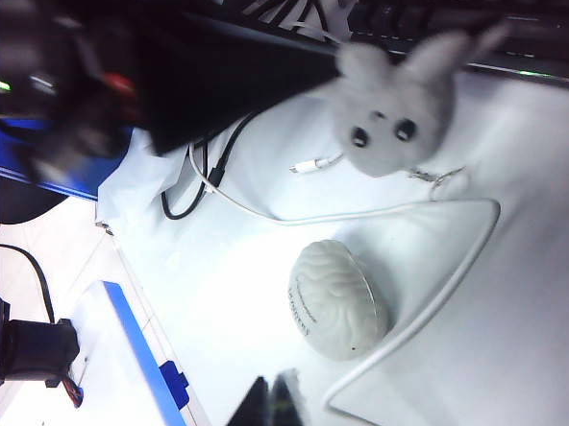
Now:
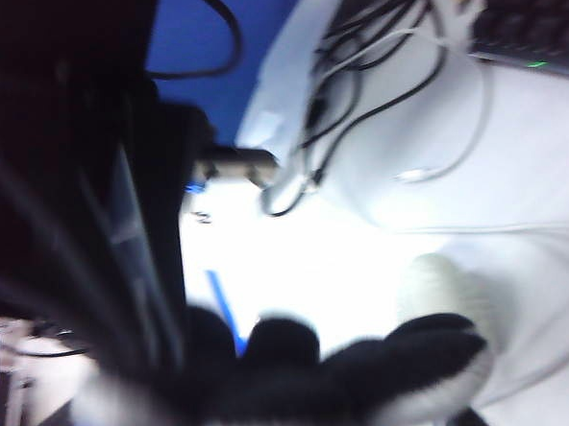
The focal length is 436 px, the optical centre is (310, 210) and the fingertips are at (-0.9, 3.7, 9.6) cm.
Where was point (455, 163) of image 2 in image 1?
[344, 152]
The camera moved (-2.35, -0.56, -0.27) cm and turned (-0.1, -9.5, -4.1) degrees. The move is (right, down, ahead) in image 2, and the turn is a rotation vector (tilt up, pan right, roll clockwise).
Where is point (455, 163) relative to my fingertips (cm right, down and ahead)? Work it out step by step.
In image 1: (344, 152)
Lens distortion: small
Without the rotation = (344, 152) rotated by (0.1, 9.5, 4.1) degrees = (423, 155)
Disparity in x = 423 - 455 = -32 px
Pixels from centre = 423 - 310 = 113 px
Depth = (focal length * move right - pixels from centre * move ahead) / disparity = (436 * (-2.35) - 113 * (-0.27)) / (-32) = (-1024.6 - (-30.51)) / (-32) = -994.09 / (-32) = 31.1 cm
Right of the camera = (x - centre x) * depth / focal length = (455 - 310) * 31.1 / 436 = 10.3 cm
Down from the camera = (y - centre y) * depth / focal length = (163 - 210) * 31.1 / 436 = -3.4 cm
Offset = (right, down, depth) - fingertips = (10.3, -3.4, 31.1) - (-0.9, 3.7, 9.6) = (11.2, -7.1, 21.5) cm
Would closing now pinch that exact spot? no
